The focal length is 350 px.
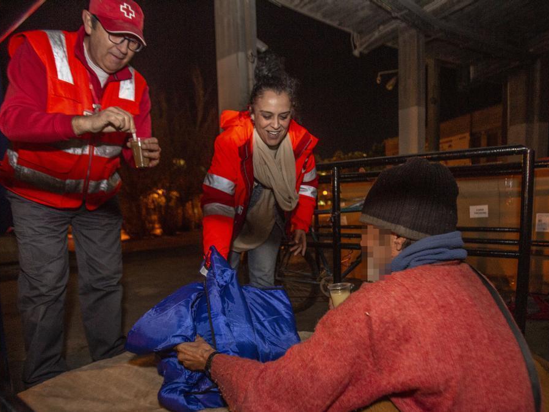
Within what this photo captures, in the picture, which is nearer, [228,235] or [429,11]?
[228,235]

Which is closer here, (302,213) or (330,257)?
(302,213)

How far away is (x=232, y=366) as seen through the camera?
1.27 meters

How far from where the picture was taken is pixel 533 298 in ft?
11.1

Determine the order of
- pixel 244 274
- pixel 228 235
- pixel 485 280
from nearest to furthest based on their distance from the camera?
1. pixel 485 280
2. pixel 228 235
3. pixel 244 274

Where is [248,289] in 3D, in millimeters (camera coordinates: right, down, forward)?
(-138, 458, 1937)

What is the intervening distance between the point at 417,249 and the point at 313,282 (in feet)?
8.63

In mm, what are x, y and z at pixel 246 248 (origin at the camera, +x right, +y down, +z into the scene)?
(-212, 325, 2710)

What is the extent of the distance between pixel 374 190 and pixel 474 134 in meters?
15.5

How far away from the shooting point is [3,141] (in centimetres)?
618

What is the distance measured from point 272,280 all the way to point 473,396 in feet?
6.77

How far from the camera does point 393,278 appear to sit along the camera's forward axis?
0.98m

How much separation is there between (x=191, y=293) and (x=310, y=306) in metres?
2.40

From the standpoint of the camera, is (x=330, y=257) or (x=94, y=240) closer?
(x=94, y=240)

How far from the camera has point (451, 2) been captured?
6708mm

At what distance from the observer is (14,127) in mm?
1807

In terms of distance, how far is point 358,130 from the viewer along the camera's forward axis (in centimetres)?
2914

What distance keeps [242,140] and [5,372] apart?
6.03ft

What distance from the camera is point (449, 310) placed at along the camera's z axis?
90 cm

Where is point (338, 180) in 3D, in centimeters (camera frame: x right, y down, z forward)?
(52, -21, 279)

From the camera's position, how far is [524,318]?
2.02m

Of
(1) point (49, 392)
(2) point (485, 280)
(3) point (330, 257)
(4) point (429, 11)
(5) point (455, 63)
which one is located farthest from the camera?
(5) point (455, 63)

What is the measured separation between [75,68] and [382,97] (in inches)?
957
